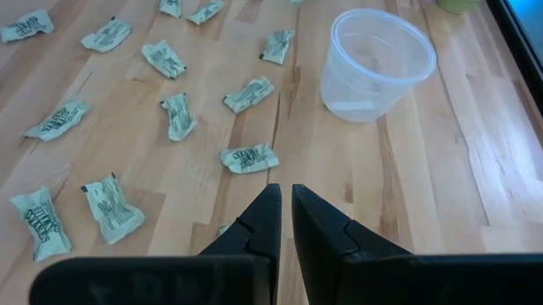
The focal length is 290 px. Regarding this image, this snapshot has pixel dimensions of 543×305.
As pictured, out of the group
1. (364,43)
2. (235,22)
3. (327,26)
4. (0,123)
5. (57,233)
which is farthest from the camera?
(327,26)

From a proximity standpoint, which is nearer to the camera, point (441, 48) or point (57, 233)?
point (57, 233)

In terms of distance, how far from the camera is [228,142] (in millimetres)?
292

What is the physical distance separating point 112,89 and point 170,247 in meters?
0.182

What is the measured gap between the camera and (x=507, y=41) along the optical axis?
1.554 feet

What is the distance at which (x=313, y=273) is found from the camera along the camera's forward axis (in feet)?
0.266

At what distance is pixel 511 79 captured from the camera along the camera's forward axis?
1.396ft

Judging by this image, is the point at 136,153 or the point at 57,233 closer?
the point at 57,233

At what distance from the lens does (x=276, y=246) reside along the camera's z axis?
0.211 ft

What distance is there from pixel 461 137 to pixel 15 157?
1.538ft

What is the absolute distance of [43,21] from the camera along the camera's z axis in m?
0.325

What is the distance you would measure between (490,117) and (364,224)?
250 millimetres

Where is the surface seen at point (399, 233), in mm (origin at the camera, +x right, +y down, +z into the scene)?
(120, 77, 273)

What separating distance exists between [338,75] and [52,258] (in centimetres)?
28.7

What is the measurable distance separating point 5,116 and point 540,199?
1.833 ft

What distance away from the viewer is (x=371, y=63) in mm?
349

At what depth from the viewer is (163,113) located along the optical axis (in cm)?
29.6

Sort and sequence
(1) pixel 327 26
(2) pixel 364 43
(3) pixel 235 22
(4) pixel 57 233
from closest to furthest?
(4) pixel 57 233 < (2) pixel 364 43 < (3) pixel 235 22 < (1) pixel 327 26

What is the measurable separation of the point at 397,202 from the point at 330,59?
0.516 ft

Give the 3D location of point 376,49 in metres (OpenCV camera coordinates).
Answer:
(0.120, -0.118, 0.332)

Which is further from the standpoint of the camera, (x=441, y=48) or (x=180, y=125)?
(x=441, y=48)

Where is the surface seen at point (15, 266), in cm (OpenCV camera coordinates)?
(-18.9, 8.4, 20.7)

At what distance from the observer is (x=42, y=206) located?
22.2 centimetres
